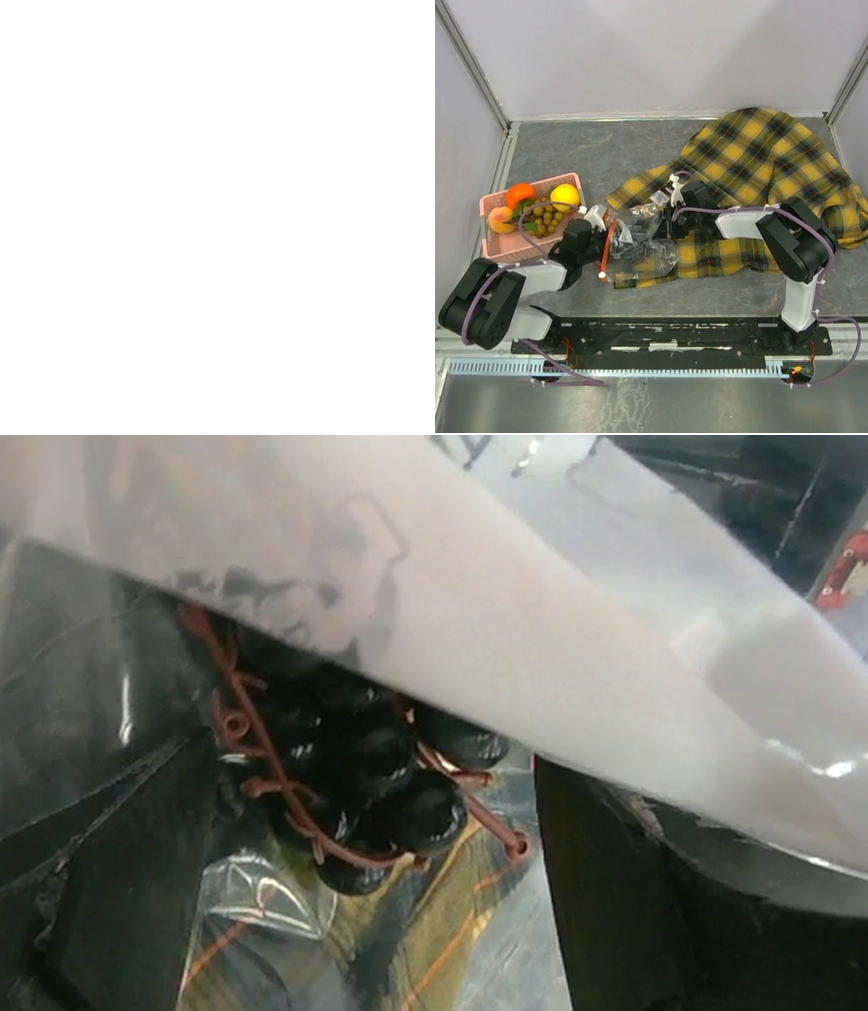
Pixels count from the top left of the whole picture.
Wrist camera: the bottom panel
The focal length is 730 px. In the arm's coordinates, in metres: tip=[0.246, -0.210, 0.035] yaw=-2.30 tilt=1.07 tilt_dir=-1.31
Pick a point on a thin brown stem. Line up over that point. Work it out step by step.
Thin brown stem: at (285, 786)
Where the gripper would land: (370, 741)
Error right in the image ≈ -0.014 m
Error up in the image ≈ -0.008 m
Image right, in the arm's axes = (cos(yaw), sin(yaw)) = (cos(-2.30), sin(-2.30)) = (-0.666, -0.746)
Image up, in the arm's axes = (-sin(yaw), cos(yaw)) = (0.746, -0.666)
Move = error right × image right + error up × image up = -0.014 × (-0.666, -0.746) + (-0.008) × (0.746, -0.666) = (0.003, 0.016) m
New position = tip + move = (0.246, -0.210) + (0.003, 0.016) = (0.249, -0.194) m
Distance to move = √(0.003² + 0.016²) = 0.016 m
Lined up to begin with (within 0.02 m)? 0.016 < 0.02, so yes
